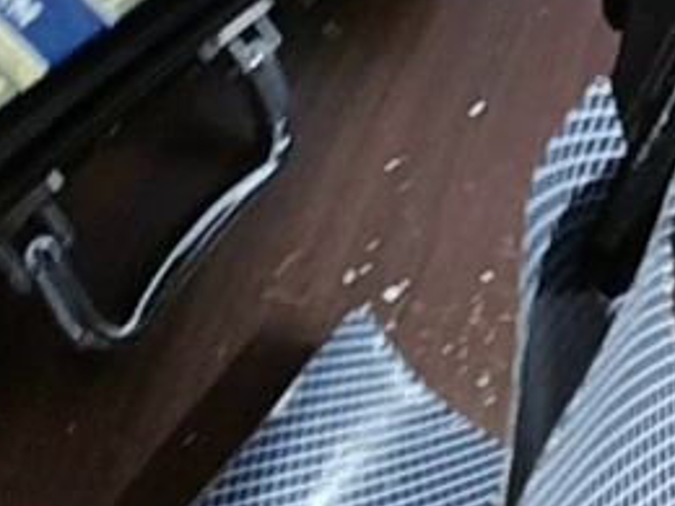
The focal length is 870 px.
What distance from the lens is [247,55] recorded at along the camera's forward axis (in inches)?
9.39

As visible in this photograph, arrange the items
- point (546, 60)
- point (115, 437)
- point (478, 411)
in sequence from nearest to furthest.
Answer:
point (115, 437) → point (478, 411) → point (546, 60)

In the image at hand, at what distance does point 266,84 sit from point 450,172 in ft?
0.30

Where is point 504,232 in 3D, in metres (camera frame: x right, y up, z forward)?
(0.061, 0.007, 0.312)

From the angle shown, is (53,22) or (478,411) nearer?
(53,22)

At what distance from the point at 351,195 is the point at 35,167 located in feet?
0.39

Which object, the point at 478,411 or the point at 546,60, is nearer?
the point at 478,411

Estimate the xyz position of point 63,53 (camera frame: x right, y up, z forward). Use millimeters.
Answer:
(-67, 47, 201)

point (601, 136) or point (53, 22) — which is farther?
point (53, 22)

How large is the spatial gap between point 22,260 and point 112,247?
46 millimetres

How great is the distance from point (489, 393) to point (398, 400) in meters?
0.06

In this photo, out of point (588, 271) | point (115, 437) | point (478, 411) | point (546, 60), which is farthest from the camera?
point (546, 60)

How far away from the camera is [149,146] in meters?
0.24

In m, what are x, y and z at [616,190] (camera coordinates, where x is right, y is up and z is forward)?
(0.045, 0.010, 0.136)

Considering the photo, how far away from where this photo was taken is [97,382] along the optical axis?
0.20 meters

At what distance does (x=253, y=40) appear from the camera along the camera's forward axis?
243 mm

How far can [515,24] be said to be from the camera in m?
0.38

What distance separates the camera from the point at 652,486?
0.13 m

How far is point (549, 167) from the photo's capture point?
133 millimetres

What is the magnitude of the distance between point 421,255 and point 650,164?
15.1 centimetres

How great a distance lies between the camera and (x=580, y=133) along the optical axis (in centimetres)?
13.6

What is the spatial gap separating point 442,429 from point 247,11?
12.6cm

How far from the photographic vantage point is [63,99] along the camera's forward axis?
0.18 metres
